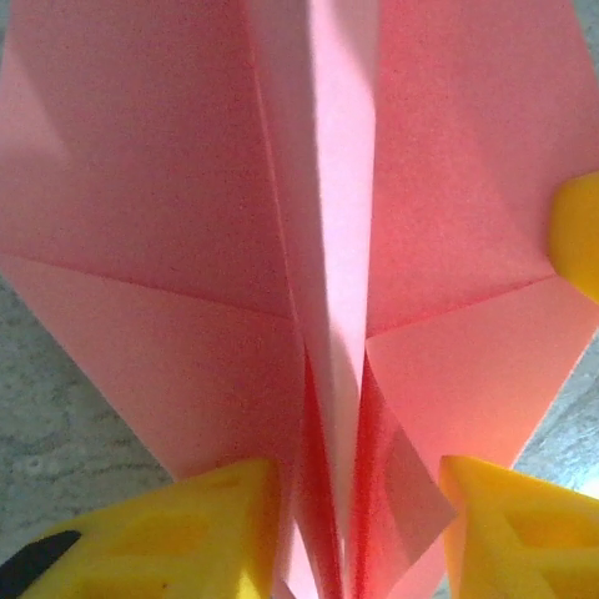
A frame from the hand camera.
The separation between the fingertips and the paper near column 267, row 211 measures 0.05 m.
